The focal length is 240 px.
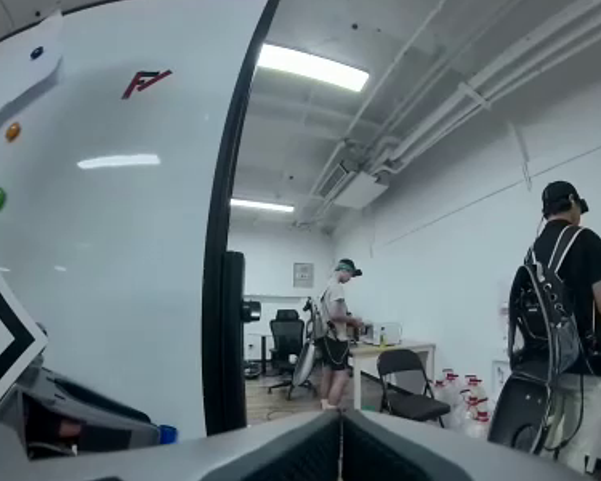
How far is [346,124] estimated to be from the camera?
285.2cm

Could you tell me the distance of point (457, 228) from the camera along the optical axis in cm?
223.6

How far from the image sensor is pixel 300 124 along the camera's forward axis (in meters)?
2.858

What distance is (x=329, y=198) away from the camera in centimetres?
387.9

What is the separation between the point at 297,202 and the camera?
4652mm

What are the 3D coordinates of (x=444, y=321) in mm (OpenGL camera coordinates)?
(1497, -809, -2128)

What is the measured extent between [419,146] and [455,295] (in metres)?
1.608

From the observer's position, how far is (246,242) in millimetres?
5031

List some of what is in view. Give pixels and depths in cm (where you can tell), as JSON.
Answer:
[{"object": "folding chair", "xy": [409, 380], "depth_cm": 213.0}, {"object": "backpack", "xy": [563, 323]}]

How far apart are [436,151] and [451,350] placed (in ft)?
7.803

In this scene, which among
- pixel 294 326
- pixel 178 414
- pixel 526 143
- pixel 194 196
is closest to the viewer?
pixel 178 414

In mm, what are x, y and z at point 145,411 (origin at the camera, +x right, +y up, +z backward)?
(-168, -164, -193)

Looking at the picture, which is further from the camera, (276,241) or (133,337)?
(276,241)

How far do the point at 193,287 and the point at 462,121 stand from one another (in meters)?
2.568

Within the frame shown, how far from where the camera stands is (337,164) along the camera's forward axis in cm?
352.9

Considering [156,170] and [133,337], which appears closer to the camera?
[133,337]

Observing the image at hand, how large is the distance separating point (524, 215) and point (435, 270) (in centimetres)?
114.4

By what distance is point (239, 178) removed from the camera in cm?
409.7
